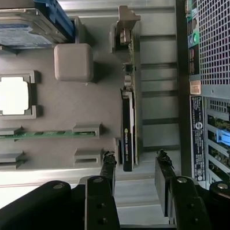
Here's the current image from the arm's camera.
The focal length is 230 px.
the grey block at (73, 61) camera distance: 17.8 centimeters
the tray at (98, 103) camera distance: 32.0 centimeters
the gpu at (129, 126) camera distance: 24.6 centimeters
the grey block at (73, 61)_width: 3.0 centimeters
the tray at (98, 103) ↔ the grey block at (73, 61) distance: 14.8 centimeters
